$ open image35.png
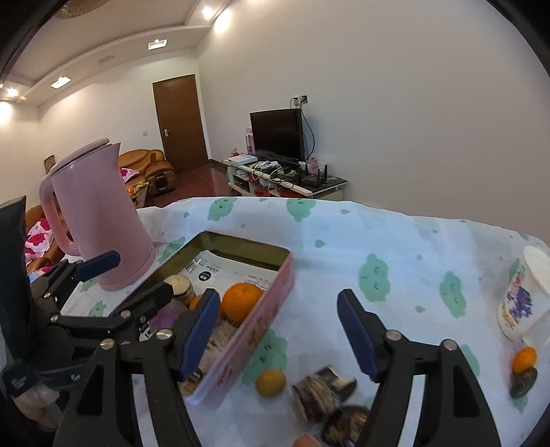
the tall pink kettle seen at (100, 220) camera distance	23 centimetres
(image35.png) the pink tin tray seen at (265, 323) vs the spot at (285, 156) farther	the spot at (285, 156)
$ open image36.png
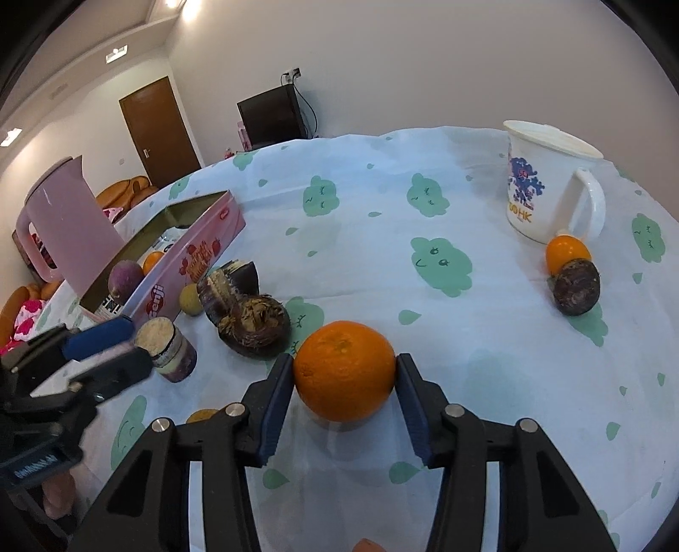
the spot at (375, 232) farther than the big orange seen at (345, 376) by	13 centimetres
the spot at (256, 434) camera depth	7 centimetres
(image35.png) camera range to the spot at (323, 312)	23 centimetres
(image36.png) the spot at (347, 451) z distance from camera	11 centimetres
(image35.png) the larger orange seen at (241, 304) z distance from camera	20 centimetres
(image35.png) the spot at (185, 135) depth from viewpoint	361 centimetres
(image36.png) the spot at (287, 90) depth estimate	127 centimetres
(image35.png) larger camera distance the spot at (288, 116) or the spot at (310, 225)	the spot at (288, 116)
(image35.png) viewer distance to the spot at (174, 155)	365 centimetres
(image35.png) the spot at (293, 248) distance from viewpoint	30 centimetres
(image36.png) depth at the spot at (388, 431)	11 centimetres
